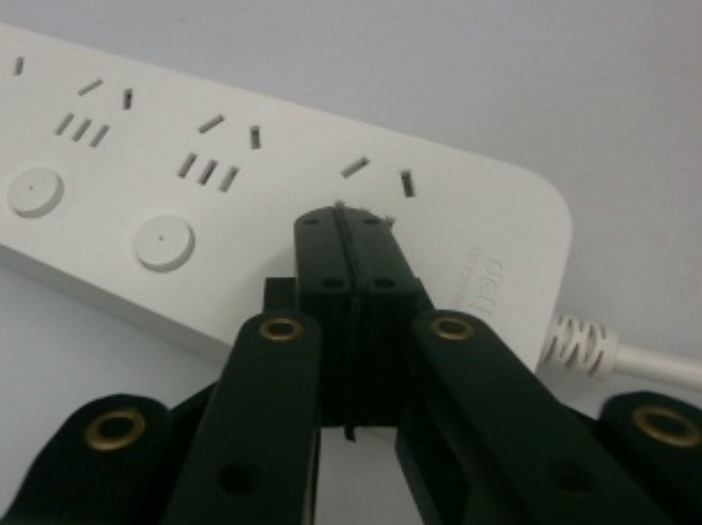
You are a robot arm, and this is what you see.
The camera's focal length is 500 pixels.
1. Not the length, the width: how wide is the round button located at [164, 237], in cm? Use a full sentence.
The round button located at [164, 237] is roughly 1.5 cm across.
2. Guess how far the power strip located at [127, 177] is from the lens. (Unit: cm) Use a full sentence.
The power strip located at [127, 177] appears at a camera distance of 13.5 cm.
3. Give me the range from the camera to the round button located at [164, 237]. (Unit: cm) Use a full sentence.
Along the camera's viewing axis, the round button located at [164, 237] is 12.3 cm out.
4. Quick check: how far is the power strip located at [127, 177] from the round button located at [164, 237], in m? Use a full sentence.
As the crow flies, the power strip located at [127, 177] to the round button located at [164, 237] is 0.025 m.
